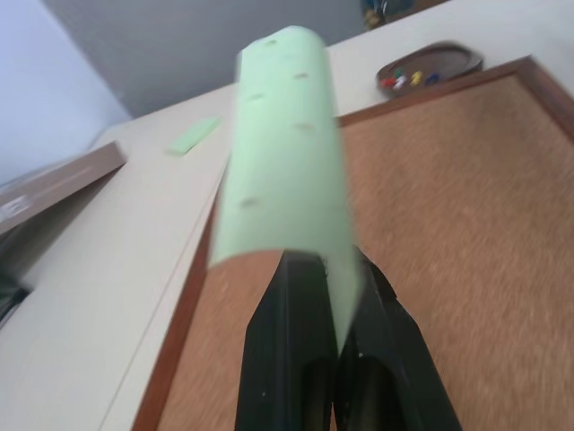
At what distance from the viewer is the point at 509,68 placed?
0.970ft

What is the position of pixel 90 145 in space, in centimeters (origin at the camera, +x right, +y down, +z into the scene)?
(-42.4, -15.4, 75.2)

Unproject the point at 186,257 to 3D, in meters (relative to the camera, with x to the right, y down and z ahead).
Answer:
(-0.090, 0.035, 0.312)

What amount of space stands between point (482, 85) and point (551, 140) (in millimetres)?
95

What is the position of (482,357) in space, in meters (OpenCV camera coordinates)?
(0.087, 0.063, 0.157)

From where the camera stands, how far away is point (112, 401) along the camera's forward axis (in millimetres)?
233

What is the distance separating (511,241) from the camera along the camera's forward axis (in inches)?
7.45

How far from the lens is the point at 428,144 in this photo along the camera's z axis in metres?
0.274

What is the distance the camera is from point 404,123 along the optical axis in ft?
1.004

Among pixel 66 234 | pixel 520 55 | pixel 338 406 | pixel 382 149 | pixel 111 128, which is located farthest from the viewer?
pixel 111 128

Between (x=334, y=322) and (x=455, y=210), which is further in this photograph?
(x=455, y=210)

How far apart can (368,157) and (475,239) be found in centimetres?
11.8

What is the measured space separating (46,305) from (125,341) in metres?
0.147

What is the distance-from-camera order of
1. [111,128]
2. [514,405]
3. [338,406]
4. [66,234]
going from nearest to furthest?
[338,406]
[514,405]
[66,234]
[111,128]

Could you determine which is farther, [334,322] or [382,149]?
[382,149]

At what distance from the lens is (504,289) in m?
0.173

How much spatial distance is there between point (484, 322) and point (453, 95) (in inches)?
8.51

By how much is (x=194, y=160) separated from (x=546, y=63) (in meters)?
0.384

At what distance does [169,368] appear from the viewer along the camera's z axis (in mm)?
220

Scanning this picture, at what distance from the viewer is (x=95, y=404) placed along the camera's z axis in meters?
0.237

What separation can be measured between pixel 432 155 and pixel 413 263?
0.324 feet

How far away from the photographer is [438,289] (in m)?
0.187

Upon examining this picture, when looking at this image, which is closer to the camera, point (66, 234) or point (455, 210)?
point (455, 210)
